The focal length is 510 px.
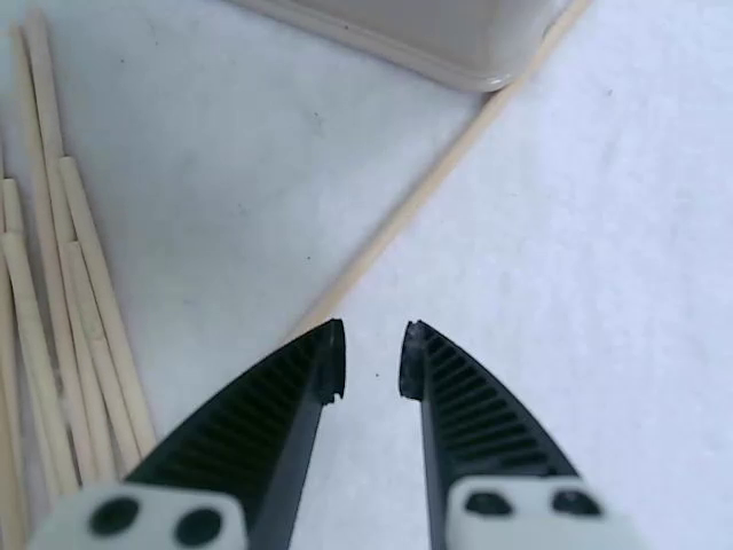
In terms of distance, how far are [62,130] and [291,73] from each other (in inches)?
3.06

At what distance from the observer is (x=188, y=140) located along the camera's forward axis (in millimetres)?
172

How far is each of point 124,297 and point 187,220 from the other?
3.2 centimetres

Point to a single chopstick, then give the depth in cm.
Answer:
(436, 183), 17.3 cm

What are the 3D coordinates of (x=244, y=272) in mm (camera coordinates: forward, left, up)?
(171, 44, 1)

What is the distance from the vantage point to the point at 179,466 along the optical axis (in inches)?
3.36

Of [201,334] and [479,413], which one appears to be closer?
[479,413]

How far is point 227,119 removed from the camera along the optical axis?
6.78 inches

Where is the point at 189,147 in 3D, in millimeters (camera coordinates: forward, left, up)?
(172, 62, 43)

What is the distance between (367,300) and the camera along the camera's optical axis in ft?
0.563

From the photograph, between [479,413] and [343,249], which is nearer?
[479,413]

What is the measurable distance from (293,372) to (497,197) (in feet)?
0.314

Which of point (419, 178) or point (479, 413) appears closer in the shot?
point (479, 413)

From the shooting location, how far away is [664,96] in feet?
0.570

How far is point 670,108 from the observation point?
17.4cm

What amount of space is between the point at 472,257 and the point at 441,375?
2.66 inches

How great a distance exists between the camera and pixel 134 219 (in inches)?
6.72

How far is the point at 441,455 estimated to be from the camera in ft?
0.293
